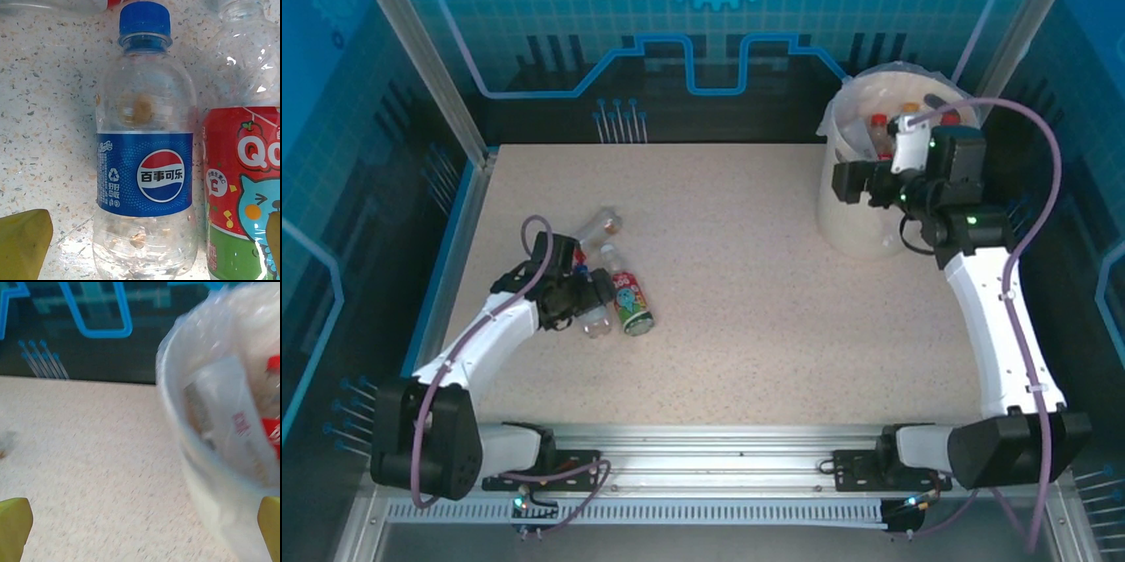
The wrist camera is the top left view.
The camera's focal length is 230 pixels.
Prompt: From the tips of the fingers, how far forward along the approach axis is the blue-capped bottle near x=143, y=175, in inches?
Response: Approximately 0.9 in

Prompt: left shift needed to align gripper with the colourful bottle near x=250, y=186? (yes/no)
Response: No

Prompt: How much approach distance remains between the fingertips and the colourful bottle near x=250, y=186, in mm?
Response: Approximately 37 mm

